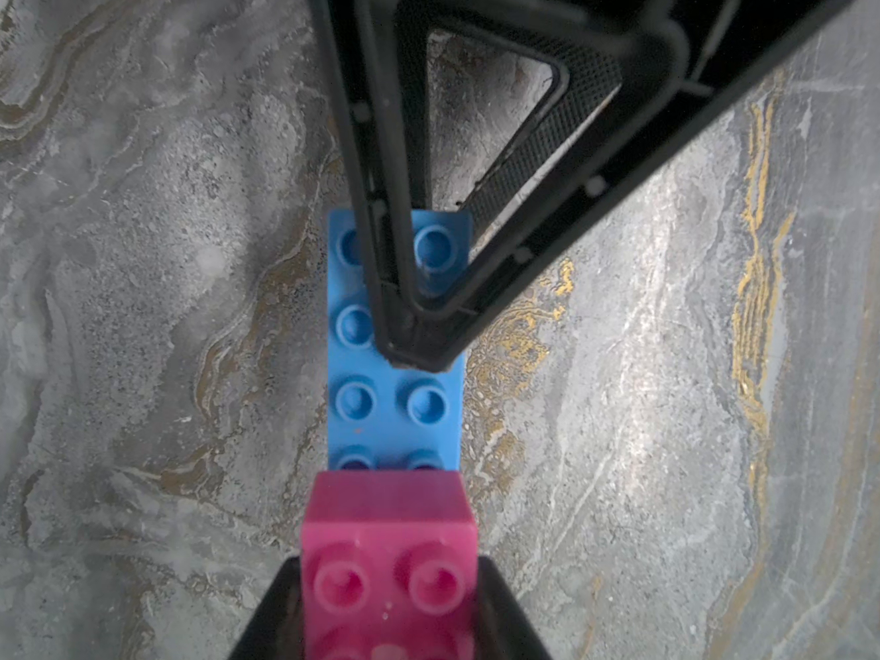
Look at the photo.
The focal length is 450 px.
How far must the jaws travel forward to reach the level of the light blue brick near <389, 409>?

1.9 cm

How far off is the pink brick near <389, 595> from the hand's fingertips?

1.6 cm

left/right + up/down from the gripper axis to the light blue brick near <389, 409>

0.1 cm left; 2.9 cm up

